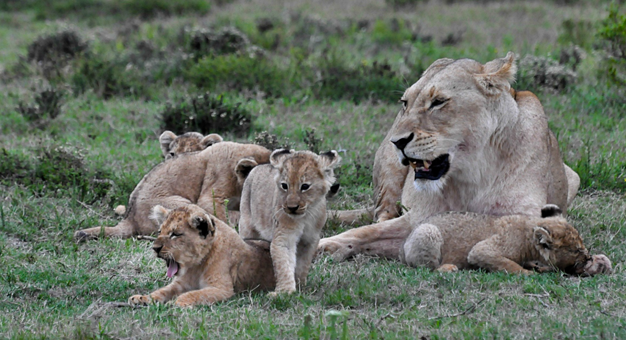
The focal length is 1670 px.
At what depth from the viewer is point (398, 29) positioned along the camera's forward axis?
3189 centimetres

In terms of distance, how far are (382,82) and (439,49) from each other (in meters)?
5.36

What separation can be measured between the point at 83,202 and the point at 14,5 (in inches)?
1115

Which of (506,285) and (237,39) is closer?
(506,285)

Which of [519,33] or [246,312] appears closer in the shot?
[246,312]

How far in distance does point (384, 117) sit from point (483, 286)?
10712 millimetres

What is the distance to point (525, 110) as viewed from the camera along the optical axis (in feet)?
39.2

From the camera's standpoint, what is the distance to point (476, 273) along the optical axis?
1067 centimetres

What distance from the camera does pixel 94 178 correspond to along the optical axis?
52.9 feet

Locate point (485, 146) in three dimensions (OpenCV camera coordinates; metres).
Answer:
(1.17, -0.16, 11.39)

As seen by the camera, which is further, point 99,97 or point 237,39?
point 237,39

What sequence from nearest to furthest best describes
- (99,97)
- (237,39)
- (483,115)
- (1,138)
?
(483,115) < (1,138) < (99,97) < (237,39)

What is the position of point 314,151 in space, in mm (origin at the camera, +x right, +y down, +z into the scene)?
(16, -190, 17141)

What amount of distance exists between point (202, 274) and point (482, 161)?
231 centimetres

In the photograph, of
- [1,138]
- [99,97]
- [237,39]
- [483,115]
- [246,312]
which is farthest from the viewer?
[237,39]

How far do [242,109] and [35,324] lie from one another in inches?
446

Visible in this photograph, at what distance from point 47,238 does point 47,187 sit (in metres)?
2.40

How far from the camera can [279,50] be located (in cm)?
2856

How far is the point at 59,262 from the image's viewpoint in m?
12.0

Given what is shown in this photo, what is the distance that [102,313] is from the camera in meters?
9.22

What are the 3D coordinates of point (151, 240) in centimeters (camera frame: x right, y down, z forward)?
(-129, 57, 1340)

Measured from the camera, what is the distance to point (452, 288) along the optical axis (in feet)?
33.1

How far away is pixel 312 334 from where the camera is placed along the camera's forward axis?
827 cm
